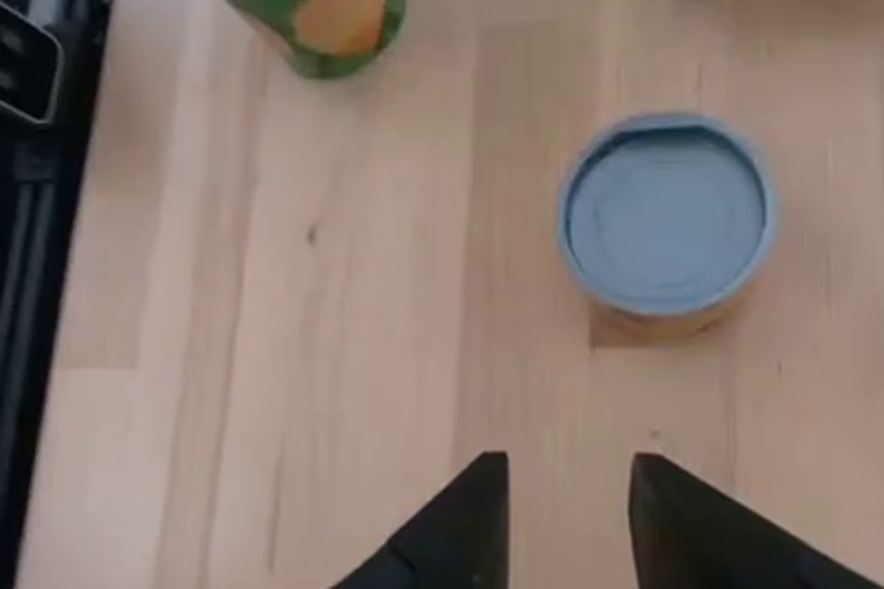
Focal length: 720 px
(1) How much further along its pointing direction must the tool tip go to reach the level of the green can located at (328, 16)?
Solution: 19.3 centimetres.
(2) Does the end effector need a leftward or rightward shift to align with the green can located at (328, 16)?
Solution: Left.
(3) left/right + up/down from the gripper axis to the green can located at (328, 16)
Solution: Left by 7.5 centimetres; up by 8.4 centimetres.
